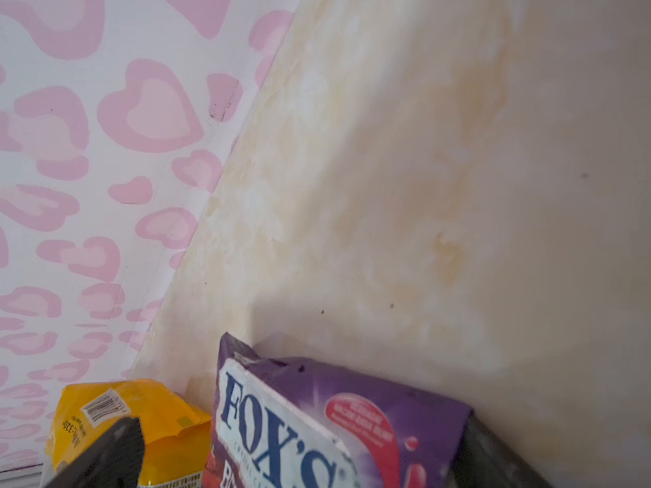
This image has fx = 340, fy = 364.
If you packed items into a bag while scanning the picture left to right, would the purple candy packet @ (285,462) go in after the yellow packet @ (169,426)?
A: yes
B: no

A

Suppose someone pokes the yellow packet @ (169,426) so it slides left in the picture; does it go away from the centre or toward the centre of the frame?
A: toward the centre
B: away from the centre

B

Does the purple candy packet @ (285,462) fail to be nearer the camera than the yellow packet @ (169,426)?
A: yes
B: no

B

